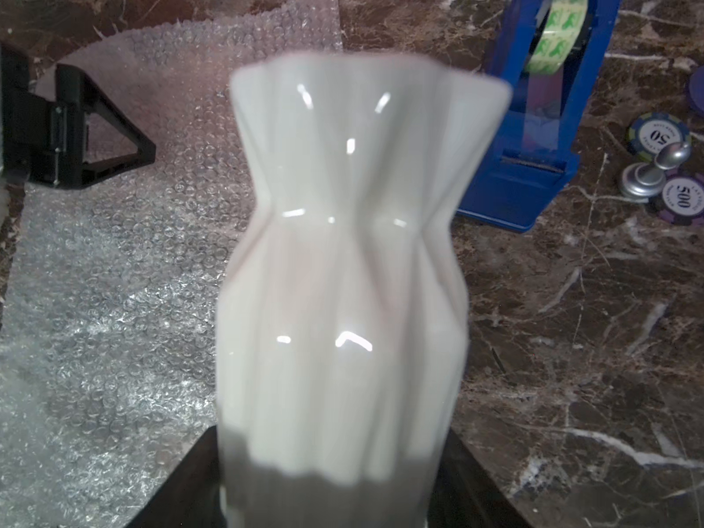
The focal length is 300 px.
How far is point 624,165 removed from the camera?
0.808ft

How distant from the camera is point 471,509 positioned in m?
0.064

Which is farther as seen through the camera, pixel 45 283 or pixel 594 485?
pixel 45 283

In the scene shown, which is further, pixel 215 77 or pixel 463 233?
pixel 215 77

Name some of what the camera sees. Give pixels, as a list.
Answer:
- vase (349, 256)

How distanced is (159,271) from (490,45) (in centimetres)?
31.2

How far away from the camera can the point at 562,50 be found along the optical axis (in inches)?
7.42

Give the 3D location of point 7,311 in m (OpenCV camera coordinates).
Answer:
(-0.287, 0.037, 0.214)

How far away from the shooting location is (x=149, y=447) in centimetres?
19.3

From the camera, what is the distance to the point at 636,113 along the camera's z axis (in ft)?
0.844

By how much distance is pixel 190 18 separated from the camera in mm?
287

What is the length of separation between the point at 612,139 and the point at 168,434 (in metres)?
0.389

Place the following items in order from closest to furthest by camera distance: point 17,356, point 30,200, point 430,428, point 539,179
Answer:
point 430,428, point 539,179, point 17,356, point 30,200

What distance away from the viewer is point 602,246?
0.232 meters

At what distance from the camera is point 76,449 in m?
0.191

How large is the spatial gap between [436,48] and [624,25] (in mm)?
152

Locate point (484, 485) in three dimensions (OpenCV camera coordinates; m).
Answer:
(0.029, 0.046, 0.069)

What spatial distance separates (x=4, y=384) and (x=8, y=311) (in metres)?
0.054
